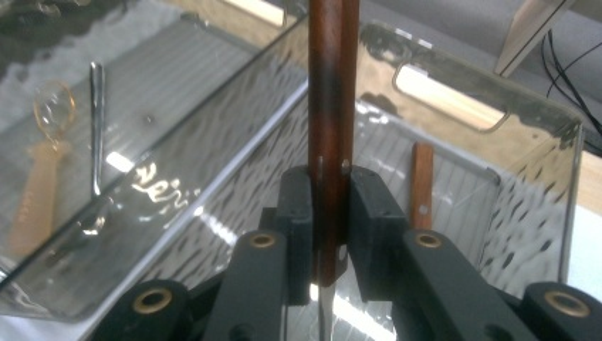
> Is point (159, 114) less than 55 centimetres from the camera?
Yes.
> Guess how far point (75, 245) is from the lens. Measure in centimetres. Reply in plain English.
It's about 13.2 centimetres away.
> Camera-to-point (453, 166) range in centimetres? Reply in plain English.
I'd estimate 25.5 centimetres.
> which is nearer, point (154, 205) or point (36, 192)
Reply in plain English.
Point (154, 205), by the look of it.
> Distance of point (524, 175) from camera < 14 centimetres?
No.
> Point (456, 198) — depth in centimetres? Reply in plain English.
The depth is 24.0 centimetres.
